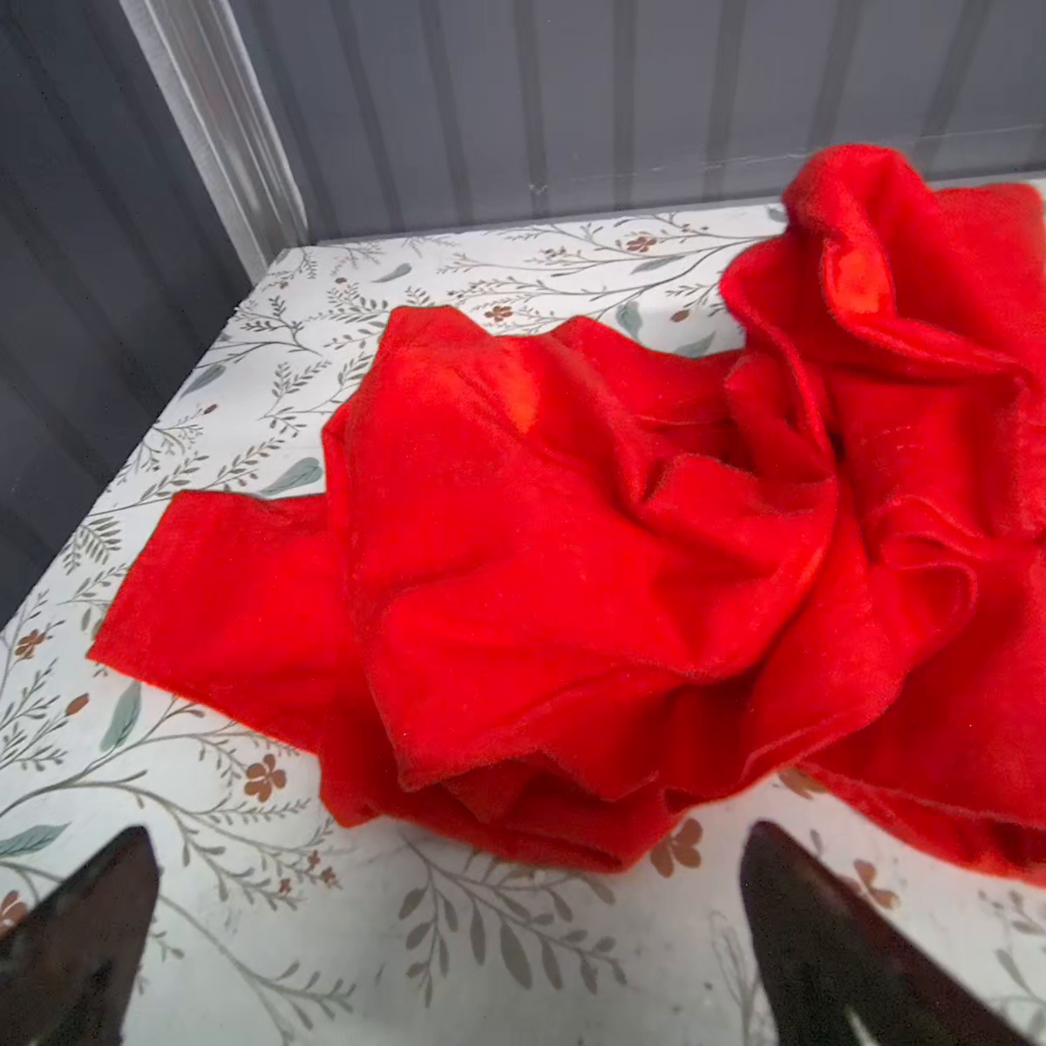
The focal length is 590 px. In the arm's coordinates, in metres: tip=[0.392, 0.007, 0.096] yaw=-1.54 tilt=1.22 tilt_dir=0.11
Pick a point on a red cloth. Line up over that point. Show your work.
Red cloth: at (635, 575)
Going straight down, the gripper lands at: (510, 953)
Gap right in the image ≈ 0.044 m
Gap up in the image ≈ 0.058 m
Image right, in the arm's axes = (cos(yaw), sin(yaw)) = (cos(-1.54), sin(-1.54)) = (0.031, -1.000)
Image up, in the arm's axes = (-sin(yaw), cos(yaw)) = (1.000, 0.031)
Move = gap right × image right + gap up × image up = 0.044 × (0.031, -1.000) + 0.058 × (1.000, 0.031) = (0.059, -0.042) m
New position = tip + move = (0.392, 0.007) + (0.059, -0.042) = (0.451, -0.035) m
Distance to move = √(0.059² + (-0.042)²) = 0.072 m
Lined up before the move (within 0.02 m)? 0.072 ≥ 0.02, so no
